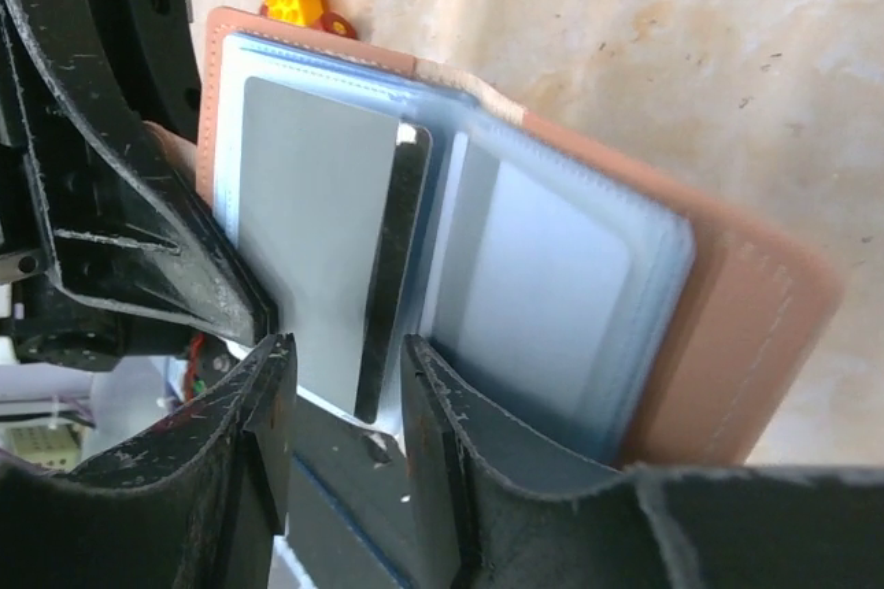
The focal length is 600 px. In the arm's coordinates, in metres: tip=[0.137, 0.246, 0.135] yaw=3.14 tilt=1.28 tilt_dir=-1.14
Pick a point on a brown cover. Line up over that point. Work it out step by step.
Brown cover: pixel (761, 293)
Where the gripper would land: (353, 346)
Gap right in the picture ≈ 0.087 m
Gap up in the picture ≈ 0.005 m
Picture right, in the arm's axes = (cos(yaw), sin(yaw)) = (cos(3.14), sin(3.14)) = (-1.000, 0.002)
Picture up, in the arm's axes = (-sin(yaw), cos(yaw)) = (-0.002, -1.000)
Move = gap right * picture right + gap up * picture up = 0.087 * (-1.000, 0.002) + 0.005 * (-0.002, -1.000) = (-0.087, -0.005) m
Target = tip + move = (0.137, 0.246) + (-0.087, -0.005) = (0.050, 0.241) m
Length of the move = sqrt((-0.087)^2 + (-0.005)^2) = 0.087 m
Lined up before moving (within 0.02 m)? 0.087 >= 0.02, so no
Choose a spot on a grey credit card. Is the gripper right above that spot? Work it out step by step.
Grey credit card: pixel (333, 158)
Where the gripper would land: (353, 346)
Gap right in the picture ≈ 0.013 m, ignoring height (the point only appears left of the landing spot because of the viewpoint)
Gap up in the picture ≈ 0.043 m
Picture right, in the arm's axes = (cos(yaw), sin(yaw)) = (cos(3.14), sin(3.14)) = (-1.000, 0.002)
Picture up, in the arm's axes = (-sin(yaw), cos(yaw)) = (-0.002, -1.000)
Move = gap right * picture right + gap up * picture up = 0.013 * (-1.000, 0.002) + 0.043 * (-0.002, -1.000) = (-0.013, -0.043) m
Target = tip + move = (0.137, 0.246) + (-0.013, -0.043) = (0.124, 0.203) m
Length of the move = sqrt((-0.013)^2 + (-0.043)^2) = 0.045 m
Lined up (within 0.02 m)? 0.045 >= 0.02, so no
